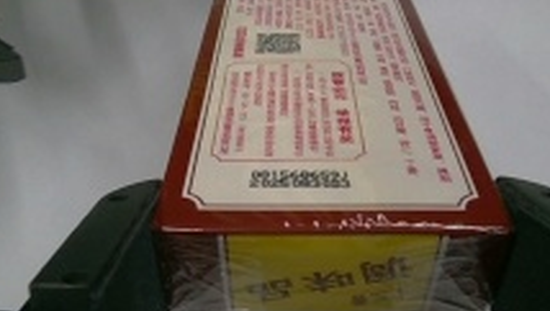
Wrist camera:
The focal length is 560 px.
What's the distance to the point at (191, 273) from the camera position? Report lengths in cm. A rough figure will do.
9 centimetres
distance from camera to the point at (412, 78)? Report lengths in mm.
118 millimetres
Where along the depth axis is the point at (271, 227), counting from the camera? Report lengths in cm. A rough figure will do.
8 centimetres
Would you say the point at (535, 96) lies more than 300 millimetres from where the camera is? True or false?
false
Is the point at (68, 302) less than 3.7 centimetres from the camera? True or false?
false
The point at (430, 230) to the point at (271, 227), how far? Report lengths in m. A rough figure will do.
0.02 metres
